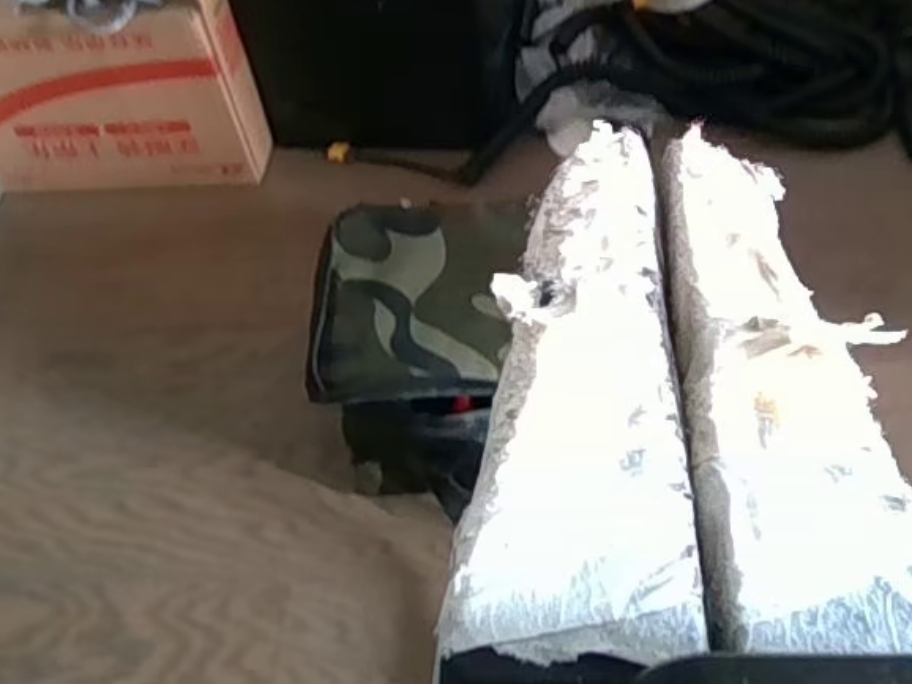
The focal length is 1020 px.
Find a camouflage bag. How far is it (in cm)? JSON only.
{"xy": [411, 332], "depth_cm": 76.0}
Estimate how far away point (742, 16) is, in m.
1.20
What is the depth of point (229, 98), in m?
1.05
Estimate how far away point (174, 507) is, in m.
0.87
